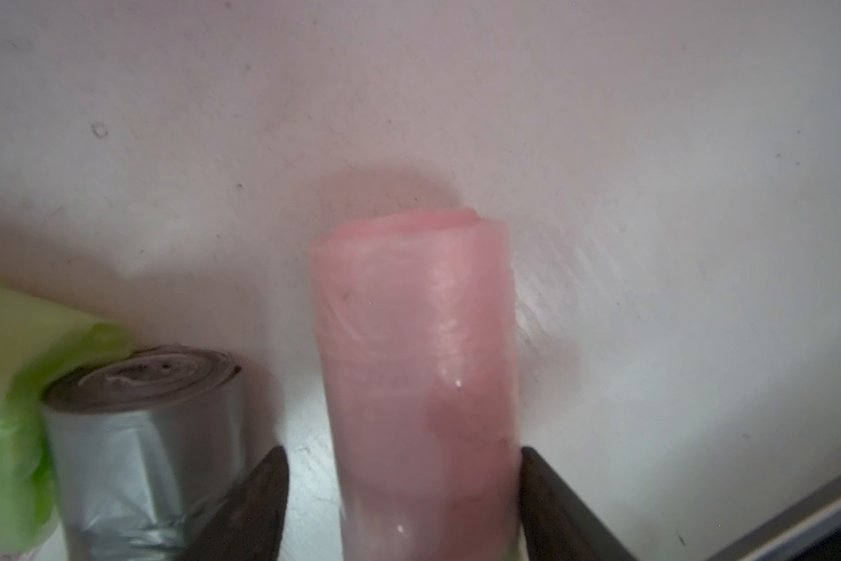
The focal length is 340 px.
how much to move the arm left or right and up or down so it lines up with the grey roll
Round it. 0.07 m left and 0.01 m up
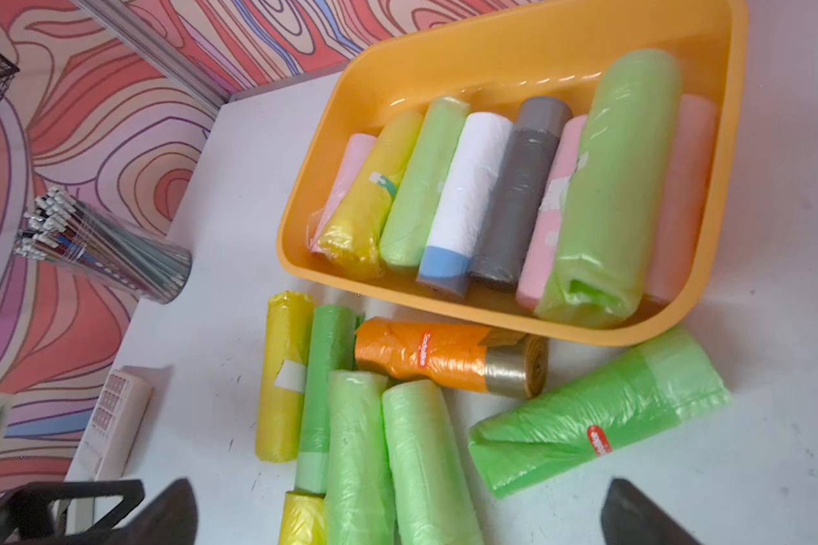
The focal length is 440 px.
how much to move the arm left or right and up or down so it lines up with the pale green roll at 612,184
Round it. 0.12 m right and 0.01 m up
